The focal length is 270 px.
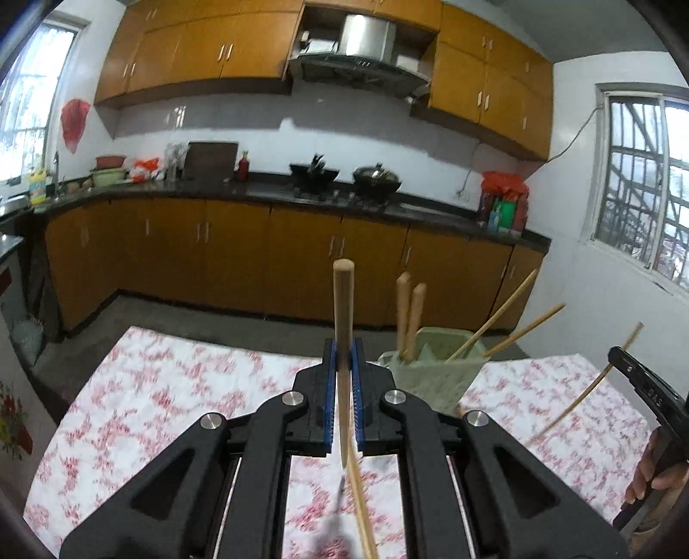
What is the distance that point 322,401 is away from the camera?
0.077 m

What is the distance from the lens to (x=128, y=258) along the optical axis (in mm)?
1327

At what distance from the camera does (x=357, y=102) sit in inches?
63.71

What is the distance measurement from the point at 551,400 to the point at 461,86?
1.801 meters

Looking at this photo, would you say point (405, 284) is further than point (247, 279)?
No

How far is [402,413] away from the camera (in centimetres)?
6.9

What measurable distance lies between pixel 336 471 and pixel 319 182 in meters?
1.475

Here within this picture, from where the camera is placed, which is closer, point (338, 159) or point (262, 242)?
point (262, 242)

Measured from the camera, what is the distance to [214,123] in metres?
1.563

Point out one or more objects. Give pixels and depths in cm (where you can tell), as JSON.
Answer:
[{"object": "wooden chopstick", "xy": [343, 310]}, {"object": "red floral cloth", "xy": [164, 400], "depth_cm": 28.8}, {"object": "window", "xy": [642, 185]}, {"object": "pale green perforated utensil holder", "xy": [433, 376], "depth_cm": 28.7}]

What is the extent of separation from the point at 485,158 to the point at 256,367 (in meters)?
2.270

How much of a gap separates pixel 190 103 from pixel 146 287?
1.424 metres

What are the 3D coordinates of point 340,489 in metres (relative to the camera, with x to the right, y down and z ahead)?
(-0.004, 0.245, 0.239)

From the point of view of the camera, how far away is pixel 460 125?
1551 mm

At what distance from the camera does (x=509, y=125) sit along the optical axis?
1391 mm

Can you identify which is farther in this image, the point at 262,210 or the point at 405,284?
the point at 262,210

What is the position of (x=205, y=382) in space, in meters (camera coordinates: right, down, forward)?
(-0.213, 0.158, 0.348)

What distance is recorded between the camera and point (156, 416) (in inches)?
10.16
